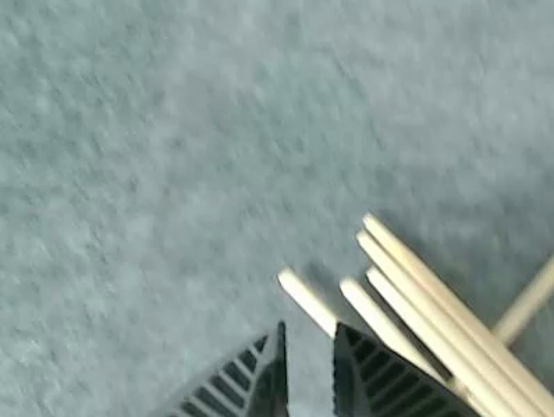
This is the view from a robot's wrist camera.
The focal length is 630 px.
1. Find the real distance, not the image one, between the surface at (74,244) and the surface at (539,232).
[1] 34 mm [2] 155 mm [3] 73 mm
2
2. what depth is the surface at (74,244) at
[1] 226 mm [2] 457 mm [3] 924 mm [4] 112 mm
1
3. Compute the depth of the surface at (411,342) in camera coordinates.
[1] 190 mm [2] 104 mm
1
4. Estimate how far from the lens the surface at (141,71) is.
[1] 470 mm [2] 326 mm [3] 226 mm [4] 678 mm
3
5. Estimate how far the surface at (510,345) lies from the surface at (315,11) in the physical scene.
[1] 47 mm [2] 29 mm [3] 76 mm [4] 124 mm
4
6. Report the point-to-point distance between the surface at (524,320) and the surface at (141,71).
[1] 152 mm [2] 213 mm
1
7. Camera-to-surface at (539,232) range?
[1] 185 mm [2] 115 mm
1
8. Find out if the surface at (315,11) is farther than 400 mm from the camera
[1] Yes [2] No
2
